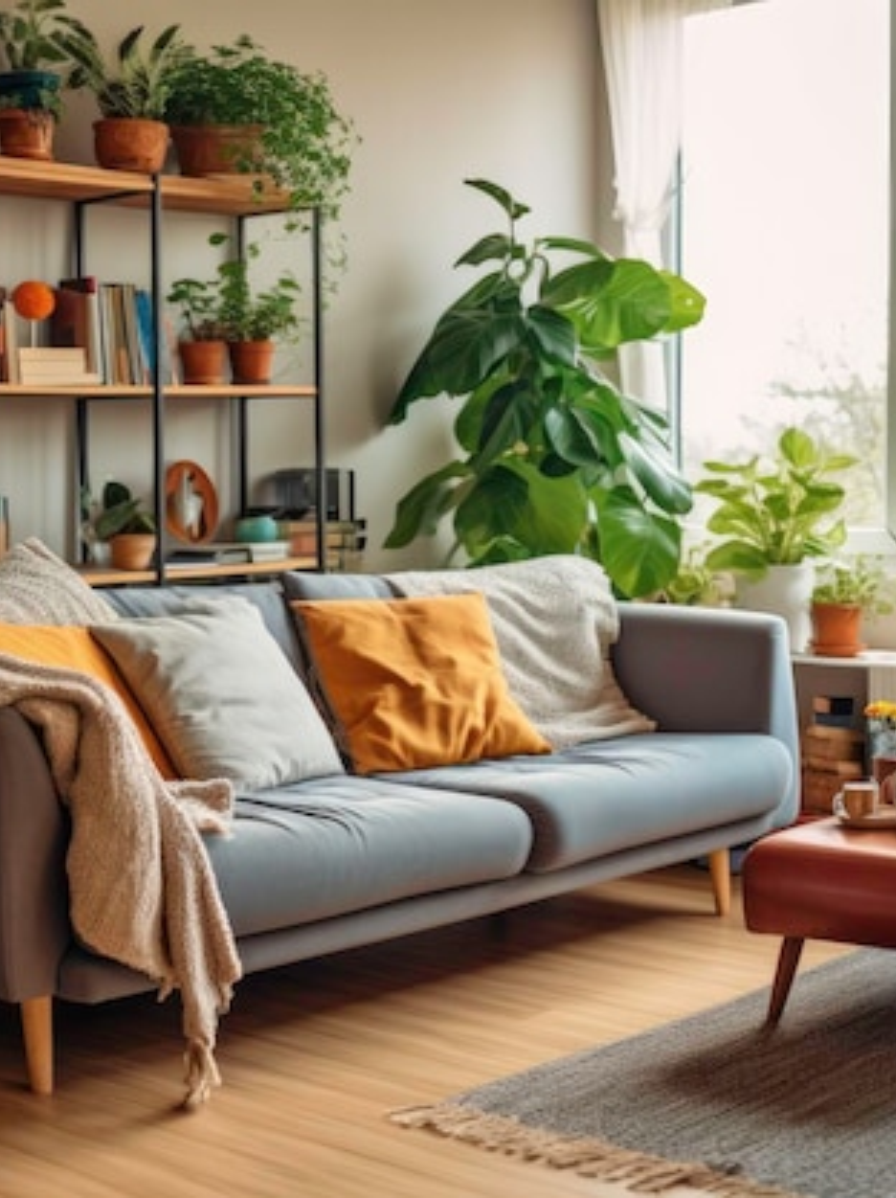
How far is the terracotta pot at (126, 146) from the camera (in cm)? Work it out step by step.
Opposite edges: (93, 144), (169, 144)
Actual size: about 18.0 cm
Size in the image = 169 - 93 = 76 px
Focal length: about 2150 px
Distance = focal length * actual size / size in the image = 2150 * 18.0 / 76 = 509.2 cm
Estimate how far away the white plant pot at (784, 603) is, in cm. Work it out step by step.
Opposite edges: (799, 563), (798, 655)
Actual size: about 25.2 cm
Size in the image = sqrt((799 - 798)^2 + (655 - 563)^2) = 92 px
Distance = focal length * actual size / size in the image = 2150 * 25.2 / 92 = 588.9 cm
